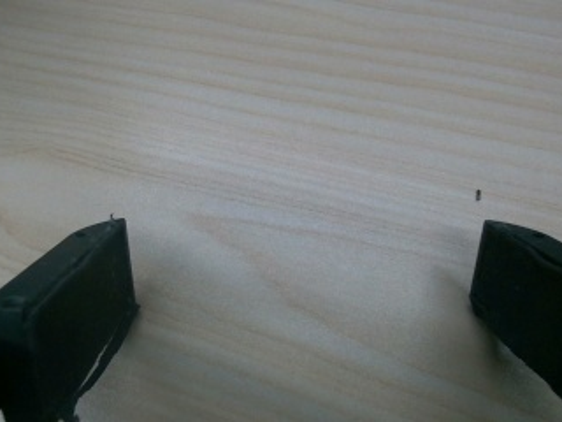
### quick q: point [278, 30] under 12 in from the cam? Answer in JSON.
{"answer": true}

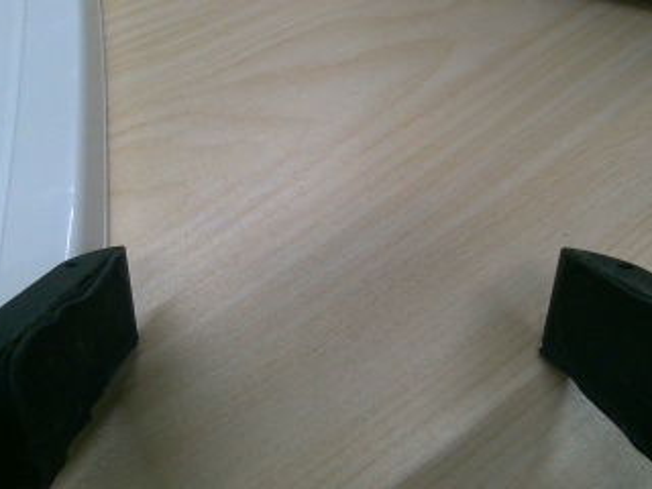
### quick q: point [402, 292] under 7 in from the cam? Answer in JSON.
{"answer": true}

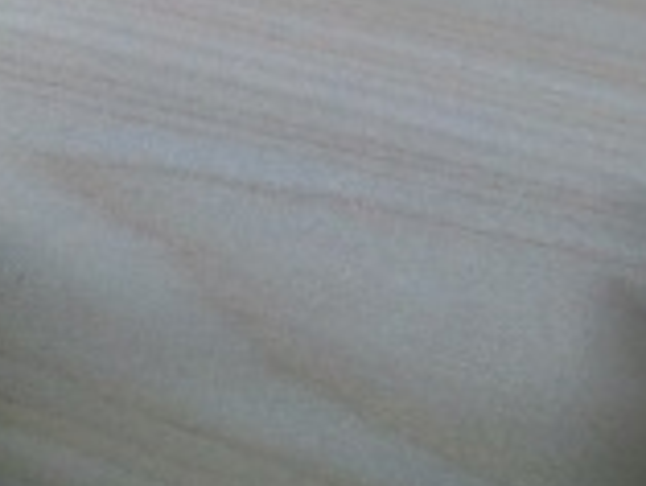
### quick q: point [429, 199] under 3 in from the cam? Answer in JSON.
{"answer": false}

